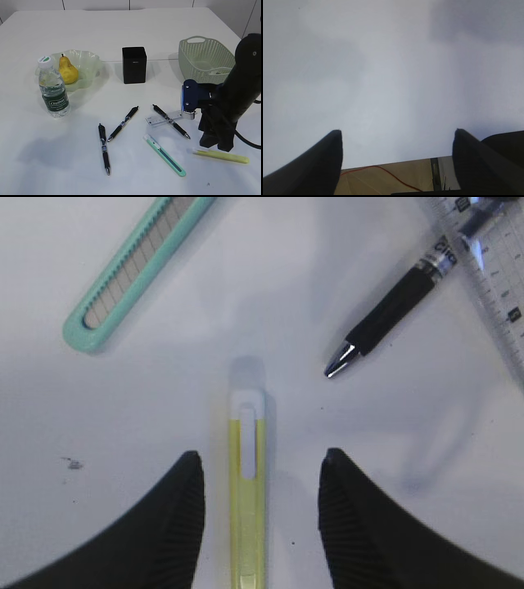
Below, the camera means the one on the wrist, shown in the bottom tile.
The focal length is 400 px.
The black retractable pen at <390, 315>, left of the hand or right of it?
right
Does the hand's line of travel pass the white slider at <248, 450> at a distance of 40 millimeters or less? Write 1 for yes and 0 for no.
1
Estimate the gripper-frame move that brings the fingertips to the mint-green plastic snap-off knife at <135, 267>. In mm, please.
left: 45 millimeters; up: 48 millimeters; forward: 57 millimeters
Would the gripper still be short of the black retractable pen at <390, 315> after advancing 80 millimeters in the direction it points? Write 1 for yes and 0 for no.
0
